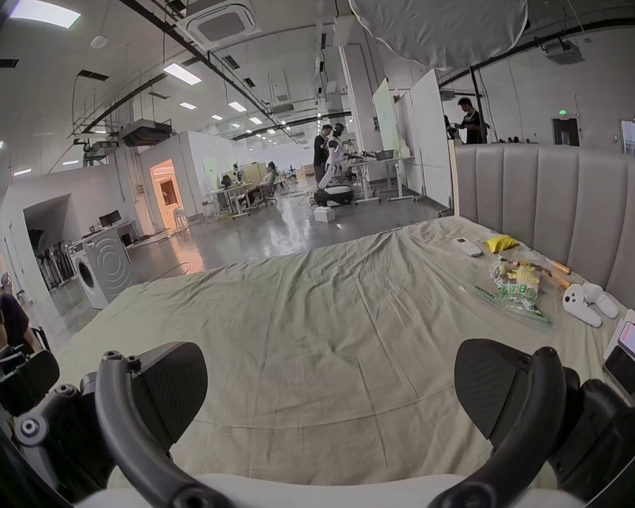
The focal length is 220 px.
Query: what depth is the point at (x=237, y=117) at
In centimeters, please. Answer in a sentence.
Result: Seen from the camera, the point at (x=237, y=117) lies at a depth of 664.8 centimeters.
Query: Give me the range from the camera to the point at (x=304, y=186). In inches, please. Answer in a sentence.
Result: Along the camera's viewing axis, the point at (x=304, y=186) is 264.5 inches out.
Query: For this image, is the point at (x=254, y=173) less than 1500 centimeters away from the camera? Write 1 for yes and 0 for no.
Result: 1
